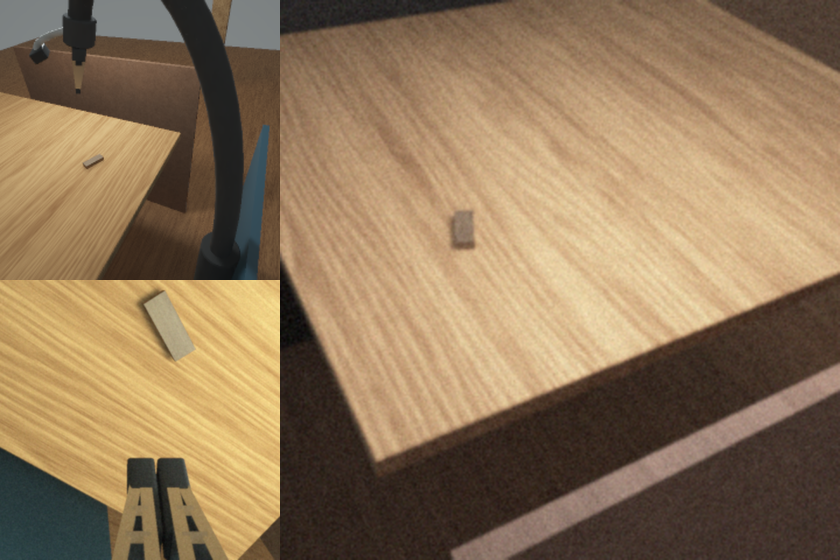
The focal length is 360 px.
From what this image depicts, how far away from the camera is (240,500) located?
1.630 feet

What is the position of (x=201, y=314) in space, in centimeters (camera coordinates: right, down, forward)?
(6.7, -11.5, 39.8)

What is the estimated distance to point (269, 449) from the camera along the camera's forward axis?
47.4 cm

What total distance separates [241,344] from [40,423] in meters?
0.249

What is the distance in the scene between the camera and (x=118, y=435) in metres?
0.438

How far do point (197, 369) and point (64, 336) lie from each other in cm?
15.6

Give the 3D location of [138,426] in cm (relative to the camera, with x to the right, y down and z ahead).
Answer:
(-0.3, 0.8, 43.7)

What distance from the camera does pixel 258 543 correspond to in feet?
5.266

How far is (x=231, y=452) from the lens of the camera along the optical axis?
0.468m

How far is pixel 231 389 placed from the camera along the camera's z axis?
43.6cm

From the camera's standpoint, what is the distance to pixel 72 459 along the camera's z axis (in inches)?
17.35

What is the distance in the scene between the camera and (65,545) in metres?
0.808

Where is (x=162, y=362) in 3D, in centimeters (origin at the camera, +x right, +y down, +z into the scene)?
(2.5, -6.5, 41.2)

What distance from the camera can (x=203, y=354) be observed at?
41.5cm
